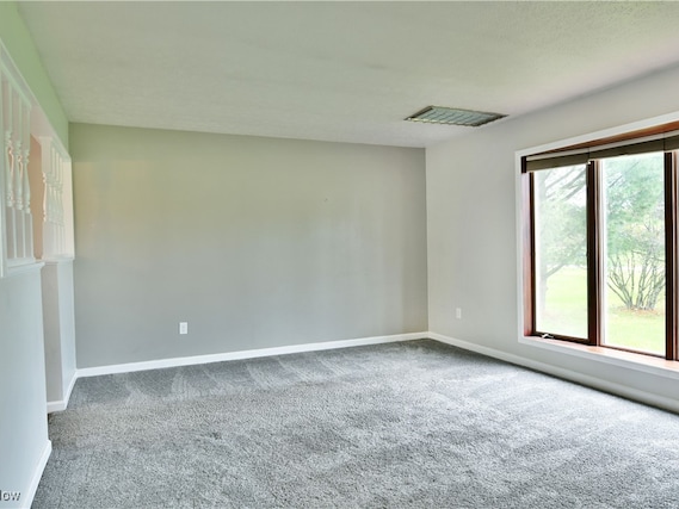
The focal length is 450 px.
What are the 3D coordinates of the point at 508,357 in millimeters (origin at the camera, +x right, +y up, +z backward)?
(1660, -1006, -4450)

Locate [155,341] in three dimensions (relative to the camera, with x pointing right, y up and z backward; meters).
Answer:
(-1.79, -0.85, -4.39)

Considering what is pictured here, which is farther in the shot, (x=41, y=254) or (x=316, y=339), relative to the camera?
(x=316, y=339)

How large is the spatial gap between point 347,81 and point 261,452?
2.52 m

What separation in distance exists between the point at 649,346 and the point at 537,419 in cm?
123

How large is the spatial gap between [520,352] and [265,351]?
2.57 meters

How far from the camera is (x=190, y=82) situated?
3.20 metres

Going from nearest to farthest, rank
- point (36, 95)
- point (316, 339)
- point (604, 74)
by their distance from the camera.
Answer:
point (36, 95)
point (604, 74)
point (316, 339)

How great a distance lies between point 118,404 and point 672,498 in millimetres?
3455

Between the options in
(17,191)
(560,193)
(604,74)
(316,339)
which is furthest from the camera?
(316,339)

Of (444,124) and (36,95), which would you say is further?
(444,124)

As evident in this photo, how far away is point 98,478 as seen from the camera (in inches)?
91.6

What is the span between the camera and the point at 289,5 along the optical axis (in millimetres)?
2183

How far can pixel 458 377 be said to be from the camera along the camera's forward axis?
3.98 m

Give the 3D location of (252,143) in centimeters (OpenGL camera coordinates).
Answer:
(-92, 117, -475)

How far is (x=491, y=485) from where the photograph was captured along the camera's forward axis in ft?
7.30

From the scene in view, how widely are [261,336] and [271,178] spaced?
1.70 metres

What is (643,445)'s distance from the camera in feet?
8.68

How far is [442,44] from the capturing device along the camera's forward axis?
266 centimetres

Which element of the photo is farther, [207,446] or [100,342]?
[100,342]

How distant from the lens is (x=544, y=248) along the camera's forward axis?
428cm

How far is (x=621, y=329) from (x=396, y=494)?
2600 mm

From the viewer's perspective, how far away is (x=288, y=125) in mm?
4394
